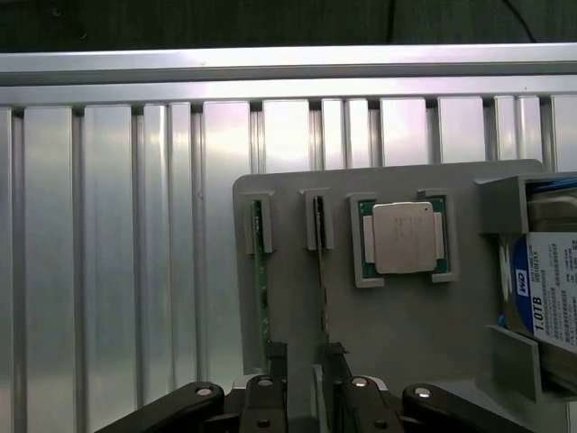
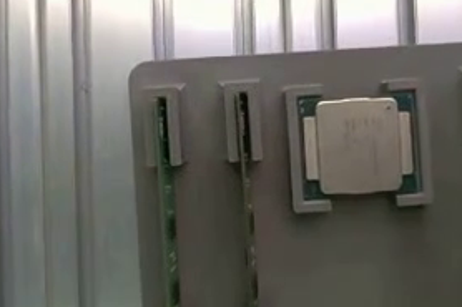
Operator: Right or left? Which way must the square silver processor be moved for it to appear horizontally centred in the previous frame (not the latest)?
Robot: Left
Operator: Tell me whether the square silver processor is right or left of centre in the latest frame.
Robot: Right
